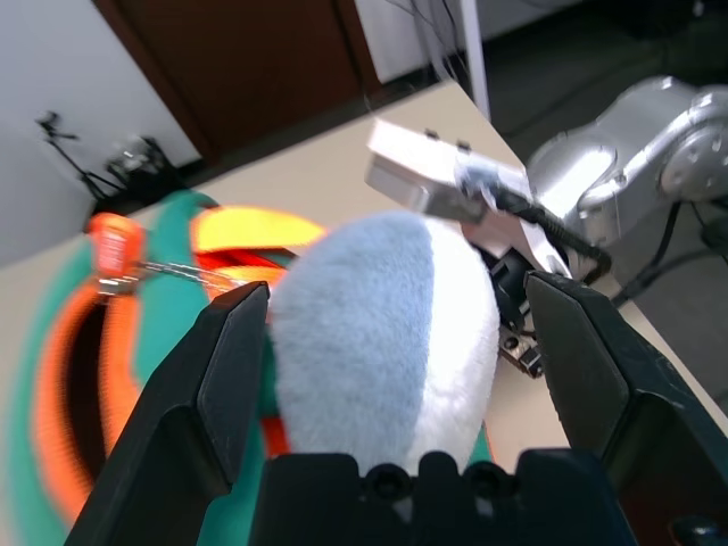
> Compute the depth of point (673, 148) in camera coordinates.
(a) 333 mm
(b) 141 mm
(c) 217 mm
c
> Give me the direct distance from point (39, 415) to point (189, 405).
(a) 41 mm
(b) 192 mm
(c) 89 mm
c
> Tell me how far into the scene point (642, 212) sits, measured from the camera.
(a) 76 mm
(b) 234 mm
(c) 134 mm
b
